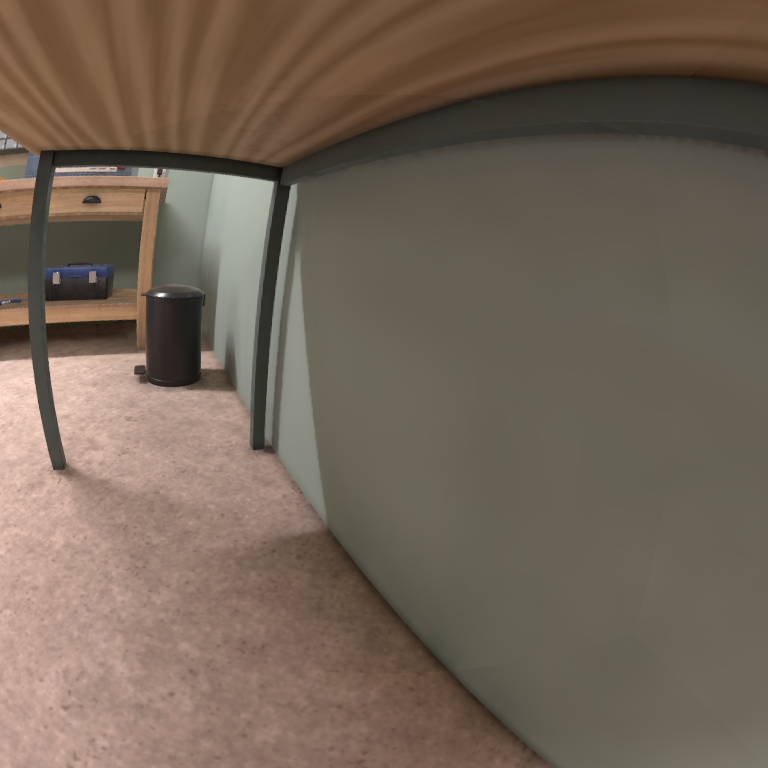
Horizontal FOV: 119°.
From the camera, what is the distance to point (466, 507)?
439 mm

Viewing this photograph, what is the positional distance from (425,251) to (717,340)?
1.215 feet

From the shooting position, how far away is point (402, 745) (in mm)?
331

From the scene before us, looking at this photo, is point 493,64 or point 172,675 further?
point 172,675

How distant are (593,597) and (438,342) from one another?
1.166 ft

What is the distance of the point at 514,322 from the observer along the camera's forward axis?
1.218 ft

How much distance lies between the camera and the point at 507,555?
0.39m

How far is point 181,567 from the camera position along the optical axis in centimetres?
56.1

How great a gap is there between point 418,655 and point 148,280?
1882 mm

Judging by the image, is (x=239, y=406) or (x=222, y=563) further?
(x=239, y=406)

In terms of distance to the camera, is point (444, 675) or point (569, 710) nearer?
point (569, 710)

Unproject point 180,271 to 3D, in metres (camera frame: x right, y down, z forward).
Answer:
(-1.404, -0.776, 2.197)

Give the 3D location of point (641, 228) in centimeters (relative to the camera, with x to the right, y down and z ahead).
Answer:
(22.4, -13.5, 24.6)

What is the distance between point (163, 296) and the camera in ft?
3.83

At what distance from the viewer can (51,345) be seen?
1.44m

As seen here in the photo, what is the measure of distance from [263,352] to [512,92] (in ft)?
2.68

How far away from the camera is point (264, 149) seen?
61.7 cm

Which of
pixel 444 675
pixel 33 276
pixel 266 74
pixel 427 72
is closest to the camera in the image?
pixel 427 72

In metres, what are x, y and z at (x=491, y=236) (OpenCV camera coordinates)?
(0.122, -0.168, 0.385)

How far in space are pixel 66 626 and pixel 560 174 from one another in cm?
92.3

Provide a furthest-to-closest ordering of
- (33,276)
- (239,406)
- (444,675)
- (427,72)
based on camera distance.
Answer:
(239,406) → (33,276) → (444,675) → (427,72)

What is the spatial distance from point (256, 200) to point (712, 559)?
143.5 cm

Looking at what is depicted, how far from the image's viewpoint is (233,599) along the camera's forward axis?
53.1 centimetres
